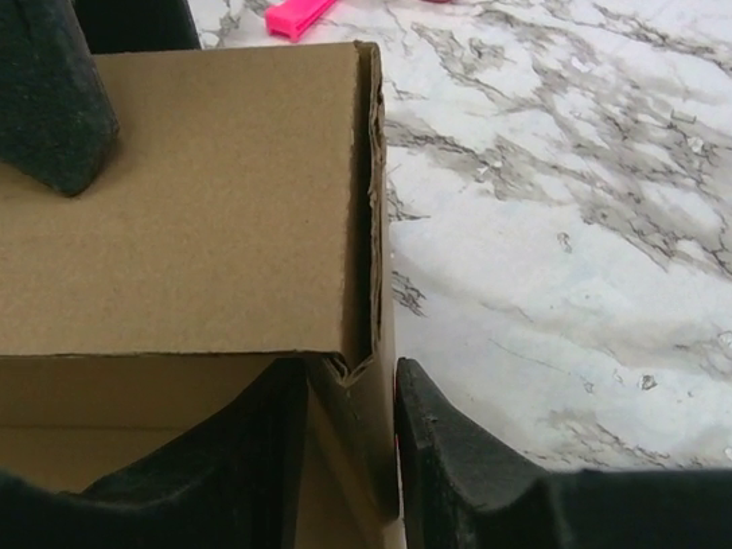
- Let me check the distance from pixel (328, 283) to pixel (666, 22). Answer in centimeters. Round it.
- 39 centimeters
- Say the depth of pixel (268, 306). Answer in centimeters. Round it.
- 8 centimeters
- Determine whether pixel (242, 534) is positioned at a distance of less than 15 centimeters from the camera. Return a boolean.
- true
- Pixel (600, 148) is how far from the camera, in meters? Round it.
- 0.32 meters
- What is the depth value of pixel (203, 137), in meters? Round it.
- 0.09 meters
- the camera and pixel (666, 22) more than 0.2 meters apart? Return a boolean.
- true
